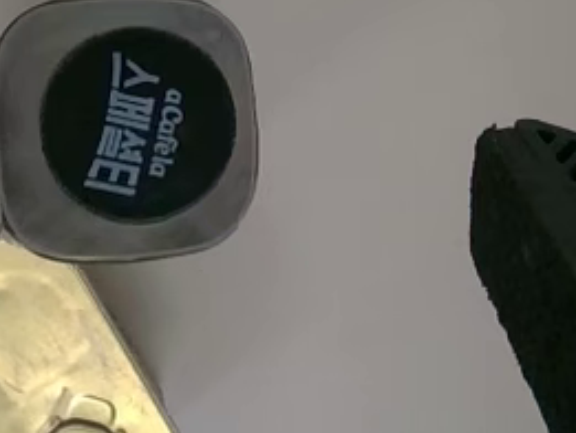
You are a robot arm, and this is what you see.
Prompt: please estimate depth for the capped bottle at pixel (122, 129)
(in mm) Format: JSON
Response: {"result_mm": 166}

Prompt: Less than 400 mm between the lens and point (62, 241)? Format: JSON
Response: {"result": true}

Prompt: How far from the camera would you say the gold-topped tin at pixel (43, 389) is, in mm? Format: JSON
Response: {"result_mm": 283}

